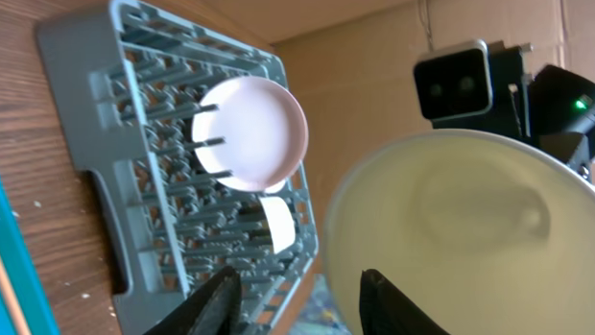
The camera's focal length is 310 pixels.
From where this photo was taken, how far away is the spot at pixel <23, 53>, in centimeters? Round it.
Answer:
32 centimeters
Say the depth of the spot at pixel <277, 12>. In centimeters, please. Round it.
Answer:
77 centimeters
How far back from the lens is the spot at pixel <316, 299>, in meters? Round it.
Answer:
1.07 meters
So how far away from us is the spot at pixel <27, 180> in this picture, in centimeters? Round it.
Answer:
31 centimeters
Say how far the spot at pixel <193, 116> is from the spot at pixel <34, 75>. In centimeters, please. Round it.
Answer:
21 centimeters
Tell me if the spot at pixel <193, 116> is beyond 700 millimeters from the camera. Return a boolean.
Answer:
False
